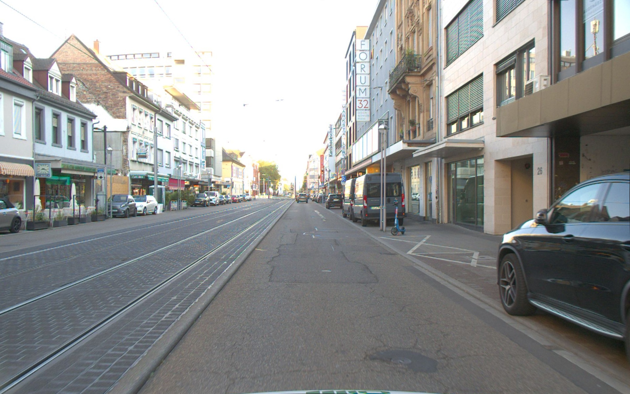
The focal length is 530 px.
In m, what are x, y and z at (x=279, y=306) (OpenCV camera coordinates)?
(-0.56, 1.47, 7.29)

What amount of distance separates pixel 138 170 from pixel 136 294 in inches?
1871

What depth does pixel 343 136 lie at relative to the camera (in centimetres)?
7860

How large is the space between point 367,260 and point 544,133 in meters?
6.65

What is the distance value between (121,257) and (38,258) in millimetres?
1845

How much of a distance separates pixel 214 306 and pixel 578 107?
7977 millimetres

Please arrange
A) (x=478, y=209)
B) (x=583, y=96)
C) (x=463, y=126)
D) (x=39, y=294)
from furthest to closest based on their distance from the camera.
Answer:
(x=463, y=126), (x=478, y=209), (x=583, y=96), (x=39, y=294)

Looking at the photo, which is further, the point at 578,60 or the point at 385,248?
the point at 385,248

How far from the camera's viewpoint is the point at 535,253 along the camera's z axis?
20.5 ft

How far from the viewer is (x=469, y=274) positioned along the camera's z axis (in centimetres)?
1014

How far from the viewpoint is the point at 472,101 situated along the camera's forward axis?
71.8ft

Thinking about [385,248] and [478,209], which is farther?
[478,209]

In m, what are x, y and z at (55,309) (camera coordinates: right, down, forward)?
(-3.34, 1.39, 6.69)

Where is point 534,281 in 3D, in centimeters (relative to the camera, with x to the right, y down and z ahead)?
(258, 101, 640)

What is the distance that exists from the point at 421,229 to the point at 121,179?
110 feet

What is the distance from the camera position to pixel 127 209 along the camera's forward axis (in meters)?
36.0

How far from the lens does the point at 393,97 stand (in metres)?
34.8

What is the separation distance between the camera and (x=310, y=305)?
7368 millimetres

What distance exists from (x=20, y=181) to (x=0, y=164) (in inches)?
105

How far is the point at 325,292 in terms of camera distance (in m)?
8.29

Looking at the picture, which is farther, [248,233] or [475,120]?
[475,120]

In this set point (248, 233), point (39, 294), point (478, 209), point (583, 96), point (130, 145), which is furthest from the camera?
point (130, 145)

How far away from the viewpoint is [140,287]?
8281 millimetres
